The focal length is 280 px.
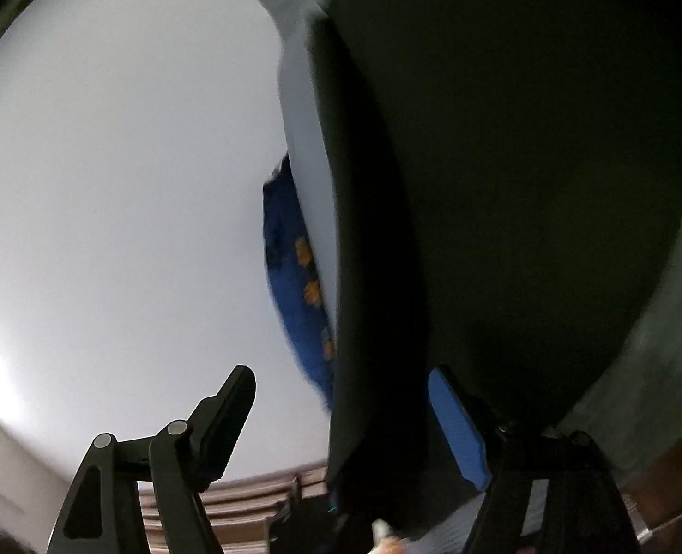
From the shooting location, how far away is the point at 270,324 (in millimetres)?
744

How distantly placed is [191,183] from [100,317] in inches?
17.45

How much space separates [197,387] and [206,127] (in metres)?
0.72

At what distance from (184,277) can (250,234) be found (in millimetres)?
191

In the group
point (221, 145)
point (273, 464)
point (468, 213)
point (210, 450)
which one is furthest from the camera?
point (273, 464)

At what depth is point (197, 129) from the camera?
446 mm

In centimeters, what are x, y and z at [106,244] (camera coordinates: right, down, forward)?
(-53.3, -8.3, 48.0)

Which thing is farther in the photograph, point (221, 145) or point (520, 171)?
point (221, 145)

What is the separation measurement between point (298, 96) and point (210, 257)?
42.9 centimetres

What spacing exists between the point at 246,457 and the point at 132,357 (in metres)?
0.73

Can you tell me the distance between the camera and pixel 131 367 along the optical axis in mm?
640

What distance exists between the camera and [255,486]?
3.698 ft

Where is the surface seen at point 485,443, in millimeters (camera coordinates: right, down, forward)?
(41, 46, 62)

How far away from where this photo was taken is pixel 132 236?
50.2cm

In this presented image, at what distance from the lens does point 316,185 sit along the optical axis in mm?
338

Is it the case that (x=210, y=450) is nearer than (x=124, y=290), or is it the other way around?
(x=210, y=450)

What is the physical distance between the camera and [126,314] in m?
0.57

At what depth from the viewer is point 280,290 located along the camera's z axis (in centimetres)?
61.0

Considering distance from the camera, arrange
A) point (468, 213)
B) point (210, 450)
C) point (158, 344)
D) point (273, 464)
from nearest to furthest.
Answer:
1. point (210, 450)
2. point (468, 213)
3. point (158, 344)
4. point (273, 464)

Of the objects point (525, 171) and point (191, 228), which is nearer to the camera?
point (525, 171)

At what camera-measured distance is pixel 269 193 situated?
0.51 meters

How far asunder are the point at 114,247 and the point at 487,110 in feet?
2.31

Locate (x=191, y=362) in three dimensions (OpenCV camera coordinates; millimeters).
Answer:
(-429, 241, 706)
